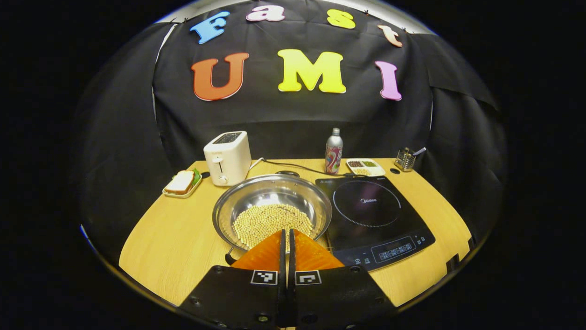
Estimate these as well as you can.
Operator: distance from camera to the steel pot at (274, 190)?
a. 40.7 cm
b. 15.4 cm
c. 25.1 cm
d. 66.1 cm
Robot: a
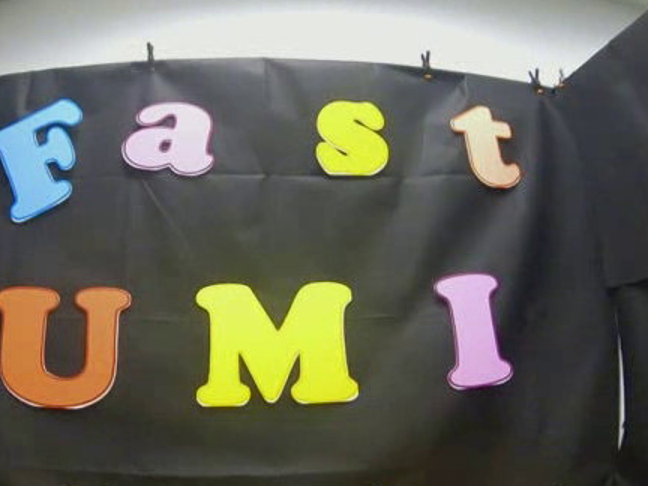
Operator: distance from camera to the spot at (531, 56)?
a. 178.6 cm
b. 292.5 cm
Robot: a
